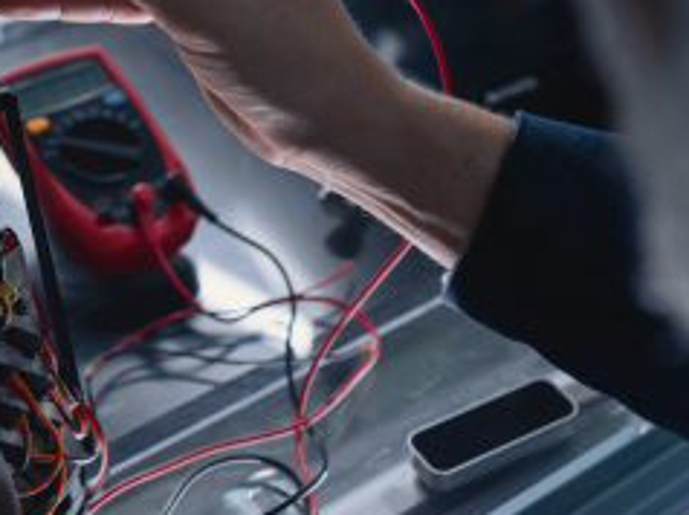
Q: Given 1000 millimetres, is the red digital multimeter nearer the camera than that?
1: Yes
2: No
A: 1
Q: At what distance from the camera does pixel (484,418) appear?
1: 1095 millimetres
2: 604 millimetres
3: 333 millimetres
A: 2
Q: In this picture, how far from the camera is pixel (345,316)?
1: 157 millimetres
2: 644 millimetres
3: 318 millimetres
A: 2
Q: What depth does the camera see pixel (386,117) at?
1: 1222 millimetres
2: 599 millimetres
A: 2
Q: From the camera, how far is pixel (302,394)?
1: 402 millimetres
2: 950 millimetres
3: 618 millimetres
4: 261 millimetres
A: 3
